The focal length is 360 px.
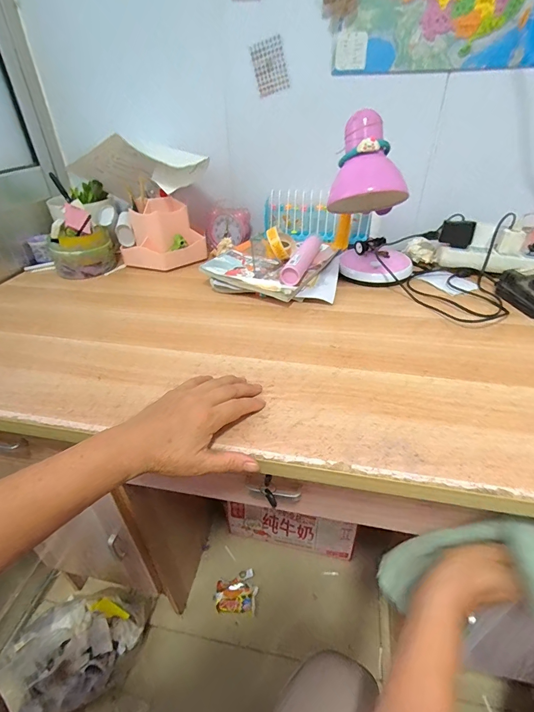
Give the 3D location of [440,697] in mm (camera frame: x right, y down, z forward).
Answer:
(146, 287, 300)

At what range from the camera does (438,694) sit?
0.301 meters

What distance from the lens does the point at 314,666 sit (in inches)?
17.26

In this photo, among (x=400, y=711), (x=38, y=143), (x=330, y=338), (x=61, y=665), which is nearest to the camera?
(x=400, y=711)

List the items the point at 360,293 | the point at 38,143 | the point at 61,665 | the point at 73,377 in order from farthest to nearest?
the point at 38,143 → the point at 61,665 → the point at 360,293 → the point at 73,377

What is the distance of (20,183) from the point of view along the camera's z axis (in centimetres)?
75.1

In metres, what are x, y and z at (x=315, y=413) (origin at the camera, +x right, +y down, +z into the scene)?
(0.055, 0.065, 0.402)

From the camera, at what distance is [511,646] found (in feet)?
1.852

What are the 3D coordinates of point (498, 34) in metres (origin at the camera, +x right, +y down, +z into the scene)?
(0.373, -0.517, 0.573)

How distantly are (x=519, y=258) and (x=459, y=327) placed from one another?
23.6cm

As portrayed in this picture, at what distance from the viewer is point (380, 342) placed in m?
0.523

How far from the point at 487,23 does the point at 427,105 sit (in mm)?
125

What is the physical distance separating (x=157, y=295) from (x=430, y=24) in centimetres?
64.4

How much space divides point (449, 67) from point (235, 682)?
4.149 ft

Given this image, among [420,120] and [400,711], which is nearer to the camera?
[400,711]

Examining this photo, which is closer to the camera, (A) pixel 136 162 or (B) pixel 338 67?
(B) pixel 338 67

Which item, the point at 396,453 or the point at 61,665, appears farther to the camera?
the point at 61,665

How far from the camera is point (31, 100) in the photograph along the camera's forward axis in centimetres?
77.3

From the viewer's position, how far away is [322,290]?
622 millimetres

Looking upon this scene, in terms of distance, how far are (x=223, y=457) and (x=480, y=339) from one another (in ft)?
1.329

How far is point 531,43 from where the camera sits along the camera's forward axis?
0.572 metres

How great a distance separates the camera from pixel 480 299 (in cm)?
60.5

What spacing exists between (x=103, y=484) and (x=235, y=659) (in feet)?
2.447
